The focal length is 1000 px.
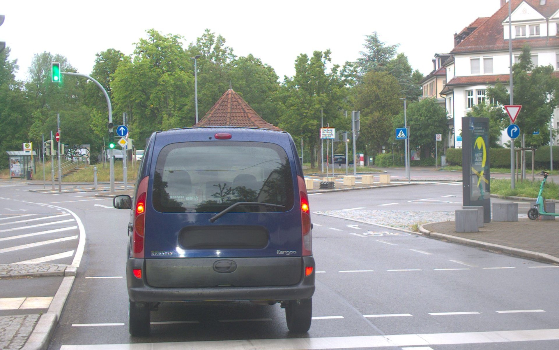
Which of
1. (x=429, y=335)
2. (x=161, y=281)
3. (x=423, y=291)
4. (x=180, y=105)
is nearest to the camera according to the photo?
(x=161, y=281)

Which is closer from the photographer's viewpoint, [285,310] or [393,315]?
[285,310]

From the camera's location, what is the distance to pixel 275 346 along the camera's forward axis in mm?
8337

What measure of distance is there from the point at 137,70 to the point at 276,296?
73.3 meters

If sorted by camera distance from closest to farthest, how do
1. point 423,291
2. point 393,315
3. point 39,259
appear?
point 393,315 → point 423,291 → point 39,259

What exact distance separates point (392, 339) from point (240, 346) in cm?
136

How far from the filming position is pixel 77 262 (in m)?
15.5

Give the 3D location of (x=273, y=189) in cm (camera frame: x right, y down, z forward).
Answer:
(-3, 15, 859)

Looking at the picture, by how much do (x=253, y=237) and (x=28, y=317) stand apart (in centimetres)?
302

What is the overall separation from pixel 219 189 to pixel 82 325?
2299 millimetres

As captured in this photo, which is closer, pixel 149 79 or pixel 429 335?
pixel 429 335

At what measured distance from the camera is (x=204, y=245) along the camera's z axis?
8.02 m

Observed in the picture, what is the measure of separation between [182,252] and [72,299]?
3.49m

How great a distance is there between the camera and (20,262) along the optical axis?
1622 centimetres

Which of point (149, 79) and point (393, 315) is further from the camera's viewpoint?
point (149, 79)

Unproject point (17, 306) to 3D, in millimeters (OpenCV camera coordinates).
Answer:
(-2740, 1412, 10527)

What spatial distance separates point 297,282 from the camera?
8.10 m

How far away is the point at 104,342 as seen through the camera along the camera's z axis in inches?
337

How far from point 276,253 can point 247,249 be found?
0.78 ft

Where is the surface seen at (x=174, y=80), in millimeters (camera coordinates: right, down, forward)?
(-8211, -7235, 79732)

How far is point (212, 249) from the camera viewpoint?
26.4 ft

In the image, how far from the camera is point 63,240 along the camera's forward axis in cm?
2075

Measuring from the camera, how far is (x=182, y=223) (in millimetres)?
8015
